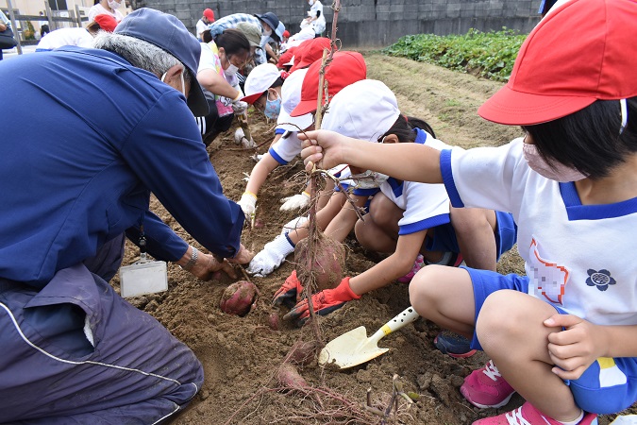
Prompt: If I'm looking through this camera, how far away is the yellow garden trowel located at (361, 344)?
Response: roughly 133.2 centimeters

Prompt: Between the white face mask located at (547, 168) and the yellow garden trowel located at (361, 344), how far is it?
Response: roughly 57.8 centimeters

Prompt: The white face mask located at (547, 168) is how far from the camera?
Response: roughly 99.4 centimeters

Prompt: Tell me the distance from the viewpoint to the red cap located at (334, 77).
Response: roughly 170.3 centimeters

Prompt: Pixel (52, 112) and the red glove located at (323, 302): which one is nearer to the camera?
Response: pixel (52, 112)

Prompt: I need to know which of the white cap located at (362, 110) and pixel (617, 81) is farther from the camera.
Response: the white cap located at (362, 110)

